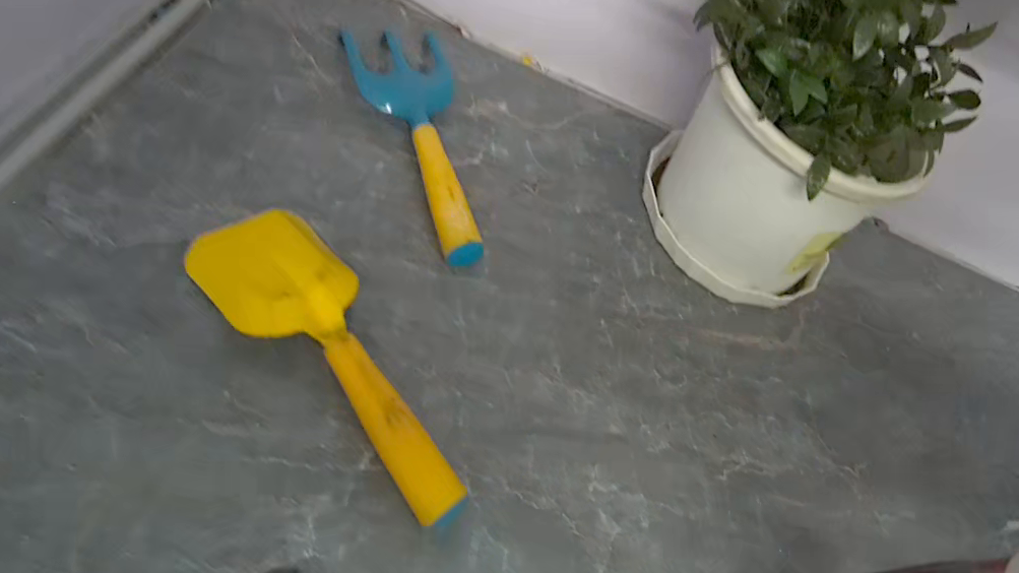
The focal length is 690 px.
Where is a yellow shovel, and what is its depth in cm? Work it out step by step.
Location: (309, 303)
Endpoints: (226, 227), (466, 488)
Apparent size = √((466 - 226)² + (488 - 227)²) = 355 px
True size ≈ 18.9 cm
Distance = focal length × true size / apparent size = 690 × 18.9 / 355 = 36.7 cm
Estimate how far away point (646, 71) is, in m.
0.61
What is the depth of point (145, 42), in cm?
45.0
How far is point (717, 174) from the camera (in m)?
0.46
